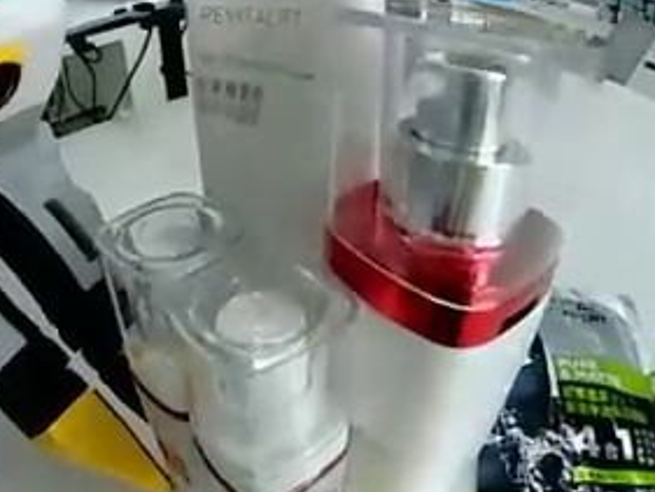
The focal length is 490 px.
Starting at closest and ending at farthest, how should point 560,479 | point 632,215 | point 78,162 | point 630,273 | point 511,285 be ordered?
point 511,285 < point 560,479 < point 630,273 < point 632,215 < point 78,162

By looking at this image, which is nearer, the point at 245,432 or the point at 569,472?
the point at 245,432

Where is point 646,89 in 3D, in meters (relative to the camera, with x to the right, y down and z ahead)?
(1.374, -0.728, 1.722)

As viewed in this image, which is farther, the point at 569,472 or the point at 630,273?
the point at 630,273

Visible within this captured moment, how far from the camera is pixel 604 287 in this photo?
11.11 inches

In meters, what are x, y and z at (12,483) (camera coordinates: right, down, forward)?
(-0.131, 0.095, 0.156)

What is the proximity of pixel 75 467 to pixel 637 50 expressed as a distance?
2081mm

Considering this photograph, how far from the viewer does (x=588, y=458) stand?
0.178 meters

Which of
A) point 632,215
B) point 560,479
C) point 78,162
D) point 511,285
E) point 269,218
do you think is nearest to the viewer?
point 511,285

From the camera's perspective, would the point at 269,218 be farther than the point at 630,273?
No

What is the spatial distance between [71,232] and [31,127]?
3.9 cm

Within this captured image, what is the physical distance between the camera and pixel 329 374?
0.083m

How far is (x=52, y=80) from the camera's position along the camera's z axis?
0.126m

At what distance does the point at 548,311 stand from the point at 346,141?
0.708 feet

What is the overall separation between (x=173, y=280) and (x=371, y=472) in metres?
0.061

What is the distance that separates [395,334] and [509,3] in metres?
2.714

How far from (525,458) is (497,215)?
15.1 cm

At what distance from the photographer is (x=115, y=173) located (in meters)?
0.393

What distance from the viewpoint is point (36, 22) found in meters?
0.099

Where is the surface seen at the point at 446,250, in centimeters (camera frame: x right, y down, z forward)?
(1.8, 0.0, 7.5)

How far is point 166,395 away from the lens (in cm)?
10.1

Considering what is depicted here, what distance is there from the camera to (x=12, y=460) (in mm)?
165

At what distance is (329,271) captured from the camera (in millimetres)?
88
